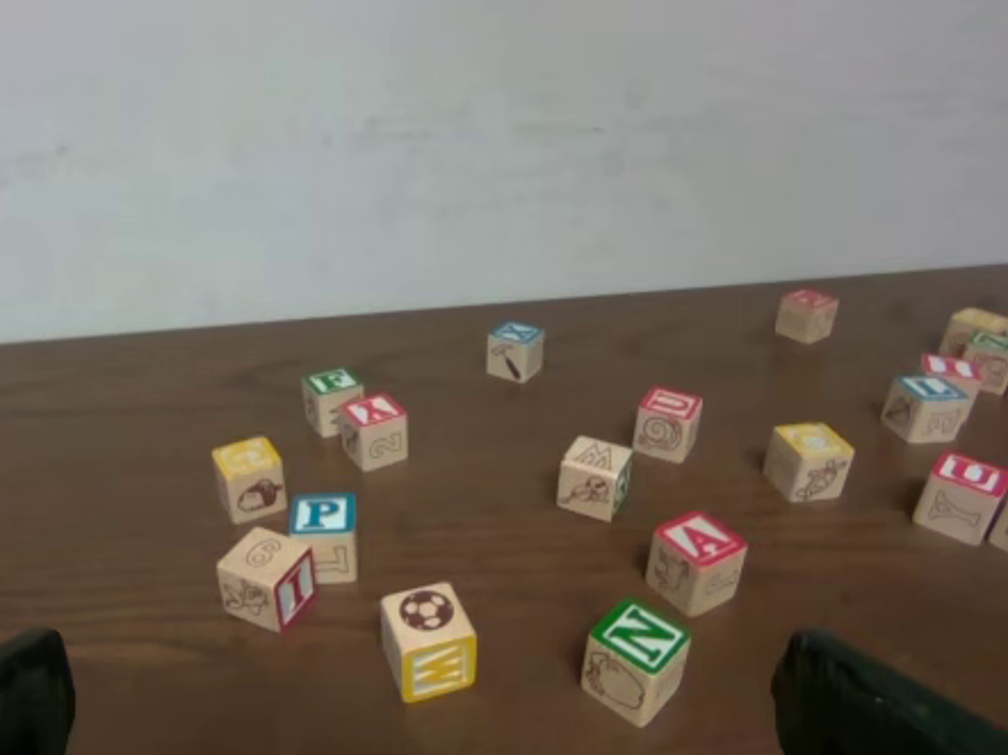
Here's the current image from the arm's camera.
Q: The pale block seen at (265, 569) — how wide is it in reality? I need it in centimetres.
A: 5 cm.
Q: What's the length of the vector from the pale block seen at (265, 569) to the ball-picture cube seen at (954, 512)? I need it in centimetres.
A: 33 cm.
Q: Compute the depth of the pale block seen at (265, 569) in camera coordinates. I need it in centimetres.
A: 31 cm.
Q: camera to the ball-picture cube seen at (954, 512) distance pls
I need it in centimetres.
A: 36 cm.
